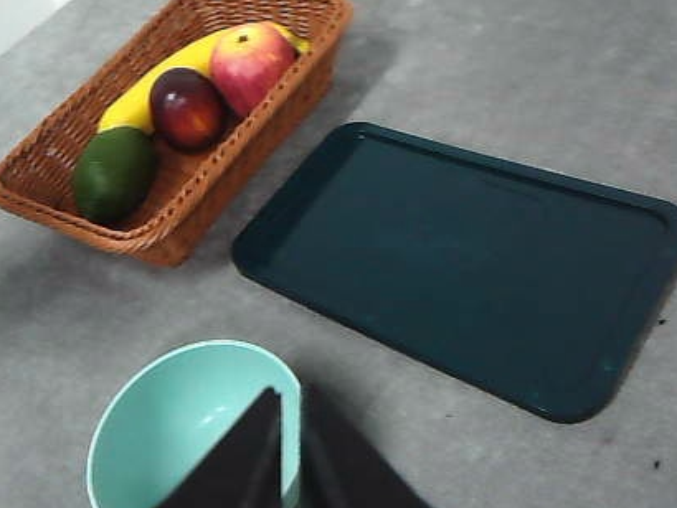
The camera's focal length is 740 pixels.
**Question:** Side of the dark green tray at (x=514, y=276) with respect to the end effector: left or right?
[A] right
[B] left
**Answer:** A

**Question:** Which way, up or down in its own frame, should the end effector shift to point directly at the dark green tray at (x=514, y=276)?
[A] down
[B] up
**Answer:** A

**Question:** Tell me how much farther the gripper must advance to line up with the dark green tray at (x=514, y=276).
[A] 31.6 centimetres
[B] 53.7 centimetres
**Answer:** A

